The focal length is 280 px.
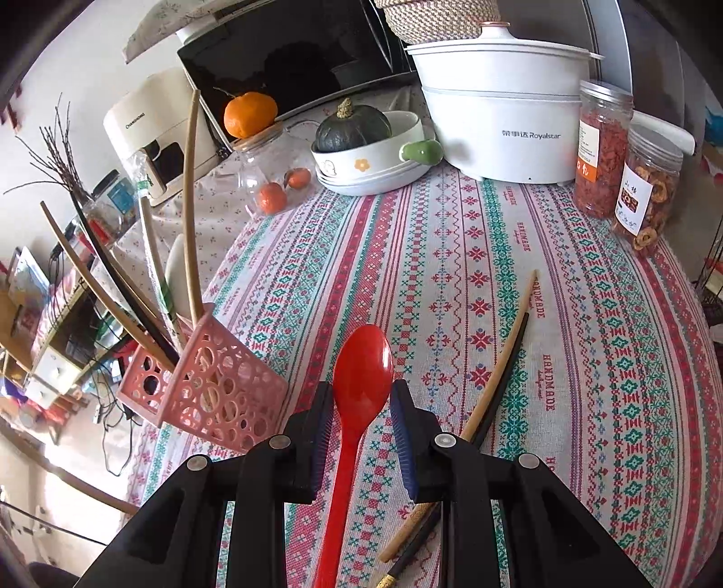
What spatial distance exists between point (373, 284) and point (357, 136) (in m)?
0.186

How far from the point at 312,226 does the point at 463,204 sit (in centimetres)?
18.2

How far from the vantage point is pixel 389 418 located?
0.173m

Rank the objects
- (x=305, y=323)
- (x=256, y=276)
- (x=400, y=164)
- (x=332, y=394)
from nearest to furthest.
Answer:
(x=332, y=394) < (x=305, y=323) < (x=400, y=164) < (x=256, y=276)

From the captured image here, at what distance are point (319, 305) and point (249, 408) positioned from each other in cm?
11.4

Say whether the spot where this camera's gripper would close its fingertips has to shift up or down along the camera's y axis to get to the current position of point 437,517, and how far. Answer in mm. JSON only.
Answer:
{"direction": "down", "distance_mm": 77}

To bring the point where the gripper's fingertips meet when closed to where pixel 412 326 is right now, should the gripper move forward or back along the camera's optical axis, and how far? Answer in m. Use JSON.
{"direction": "forward", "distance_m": 0.079}

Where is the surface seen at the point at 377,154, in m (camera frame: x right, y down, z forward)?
(0.015, -0.180, 0.271)

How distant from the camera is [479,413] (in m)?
0.150

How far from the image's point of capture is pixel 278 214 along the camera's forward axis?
0.385 meters

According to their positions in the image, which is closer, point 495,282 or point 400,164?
point 495,282

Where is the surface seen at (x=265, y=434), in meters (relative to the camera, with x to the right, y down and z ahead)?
(-0.071, 0.084, 0.180)

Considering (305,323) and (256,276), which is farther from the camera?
(256,276)

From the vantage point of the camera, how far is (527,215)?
235 millimetres

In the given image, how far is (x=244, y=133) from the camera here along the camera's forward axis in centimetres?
30.2

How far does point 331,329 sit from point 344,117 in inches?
10.35

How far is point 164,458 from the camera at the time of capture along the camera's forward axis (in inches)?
7.93

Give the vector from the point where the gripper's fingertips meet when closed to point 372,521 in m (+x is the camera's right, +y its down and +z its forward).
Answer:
(0.004, 0.086, 0.006)

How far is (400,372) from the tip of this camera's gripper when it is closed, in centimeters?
6.5

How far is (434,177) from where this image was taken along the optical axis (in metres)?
0.315

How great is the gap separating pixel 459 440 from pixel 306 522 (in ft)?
0.440

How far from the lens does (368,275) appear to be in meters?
0.253

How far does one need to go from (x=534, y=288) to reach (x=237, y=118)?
407 millimetres

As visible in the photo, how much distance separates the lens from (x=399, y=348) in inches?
7.94

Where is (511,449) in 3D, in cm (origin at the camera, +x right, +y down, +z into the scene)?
(8.7, 7.7, 13.5)

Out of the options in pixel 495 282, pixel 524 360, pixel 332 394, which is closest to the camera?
pixel 332 394

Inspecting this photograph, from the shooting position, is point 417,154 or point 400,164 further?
point 400,164
